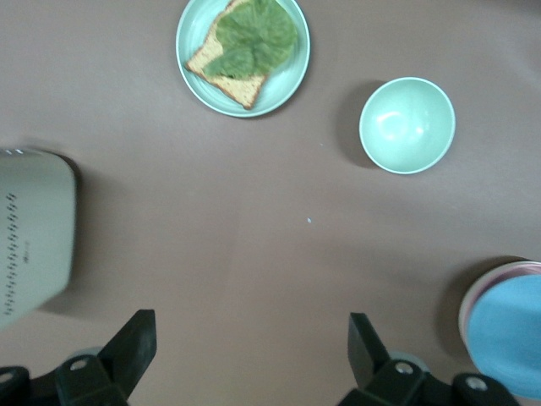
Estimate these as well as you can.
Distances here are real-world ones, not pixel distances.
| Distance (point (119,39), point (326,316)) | 56.8 centimetres |
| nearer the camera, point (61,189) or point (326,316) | point (61,189) |
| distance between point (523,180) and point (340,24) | 38.3 centimetres |
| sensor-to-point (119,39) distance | 50.6 centimetres |
